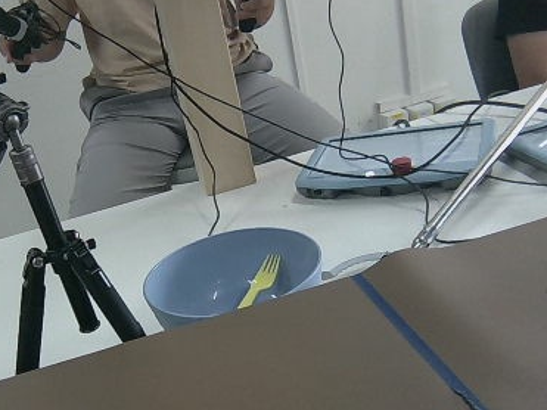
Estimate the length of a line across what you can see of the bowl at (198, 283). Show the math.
Physical size ≈ 19.3 cm
Edge pixels: (145, 296), (318, 245)
Size in the image = √((318 - 145)² + (296 - 245)²) = 180 px
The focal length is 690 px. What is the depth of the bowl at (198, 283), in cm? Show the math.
Depth = focal length · physical size / size in the image = 690 · 19.3 / 180 = 74.0 cm
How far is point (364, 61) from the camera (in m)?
2.506
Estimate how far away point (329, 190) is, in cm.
106.9
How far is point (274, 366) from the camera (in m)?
0.554
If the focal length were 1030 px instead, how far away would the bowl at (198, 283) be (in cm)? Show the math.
Depth = focal length · physical size / size in the image = 1030 · 19.3 / 180 = 110.4 cm
